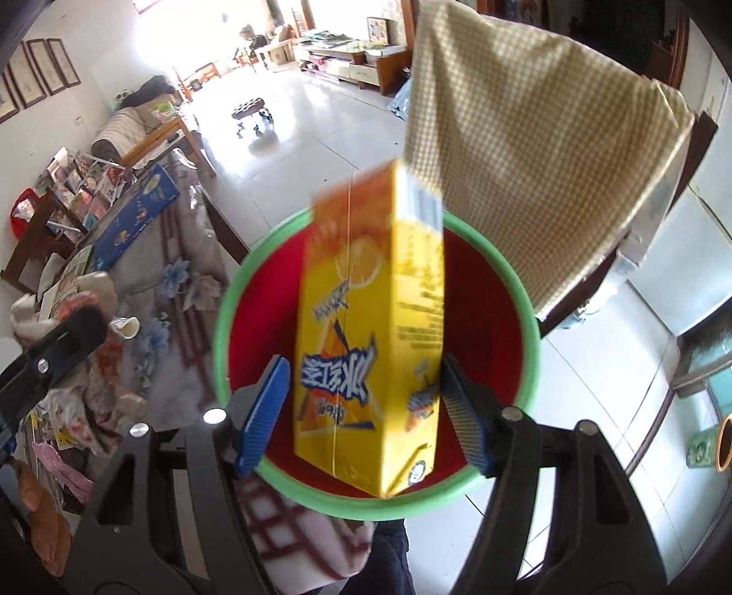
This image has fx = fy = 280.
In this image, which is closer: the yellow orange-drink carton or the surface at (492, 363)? yellow orange-drink carton
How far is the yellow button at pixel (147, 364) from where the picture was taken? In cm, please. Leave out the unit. yellow button not found
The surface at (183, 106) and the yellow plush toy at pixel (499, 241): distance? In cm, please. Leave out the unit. not visible
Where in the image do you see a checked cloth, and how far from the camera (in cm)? (525, 137), 28.5 cm
